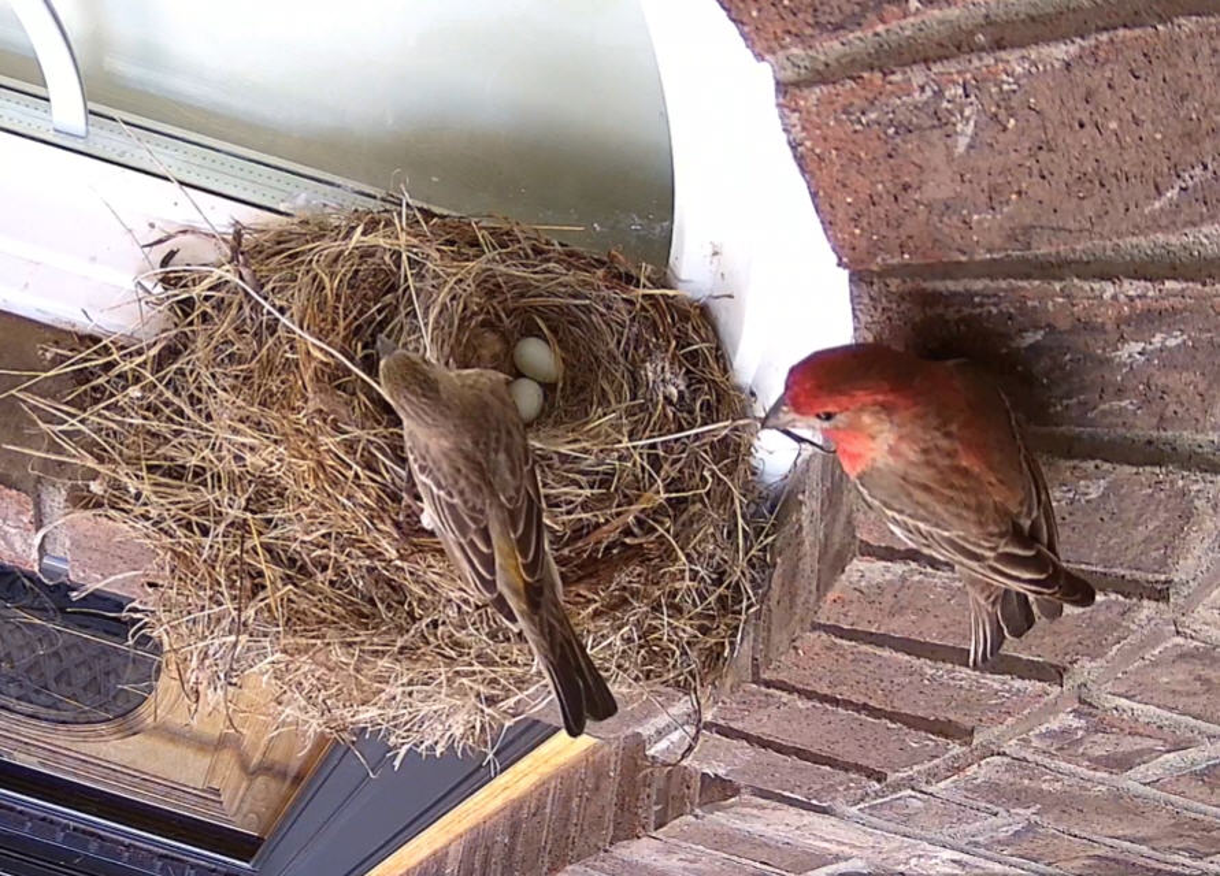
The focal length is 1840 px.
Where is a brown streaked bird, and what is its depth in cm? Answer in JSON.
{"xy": [490, 511], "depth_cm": 65.4}
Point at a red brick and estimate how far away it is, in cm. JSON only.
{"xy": [946, 620], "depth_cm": 59.8}
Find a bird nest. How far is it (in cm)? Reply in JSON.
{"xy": [333, 471], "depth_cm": 66.8}
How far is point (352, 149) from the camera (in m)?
0.747
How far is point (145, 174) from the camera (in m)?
0.709
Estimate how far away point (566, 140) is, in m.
0.736
